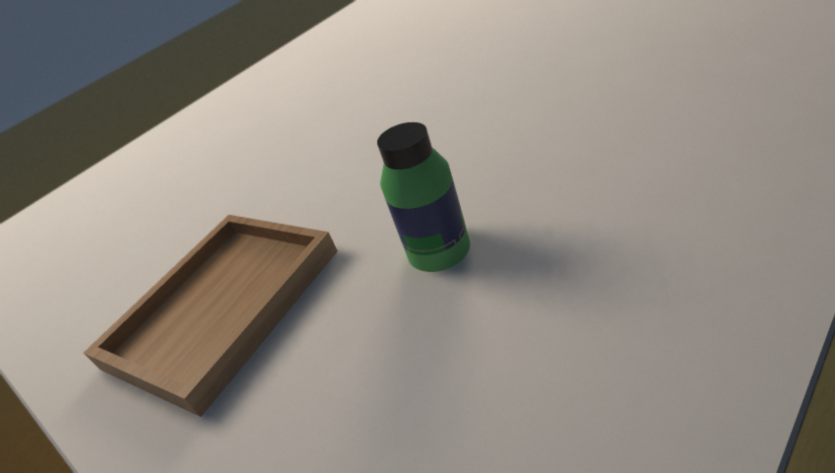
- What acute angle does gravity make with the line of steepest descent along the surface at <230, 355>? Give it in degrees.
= 1
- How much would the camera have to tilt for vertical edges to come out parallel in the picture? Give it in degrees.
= 38
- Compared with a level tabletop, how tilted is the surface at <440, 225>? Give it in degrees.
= 90
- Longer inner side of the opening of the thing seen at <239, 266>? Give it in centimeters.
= 12.8
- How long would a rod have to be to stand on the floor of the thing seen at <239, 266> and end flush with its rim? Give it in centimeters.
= 1.2
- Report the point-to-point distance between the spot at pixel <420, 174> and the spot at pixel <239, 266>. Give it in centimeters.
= 17.0
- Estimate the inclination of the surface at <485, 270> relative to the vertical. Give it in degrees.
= 90
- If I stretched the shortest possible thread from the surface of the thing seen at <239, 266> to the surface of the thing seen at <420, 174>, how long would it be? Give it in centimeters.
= 5.5
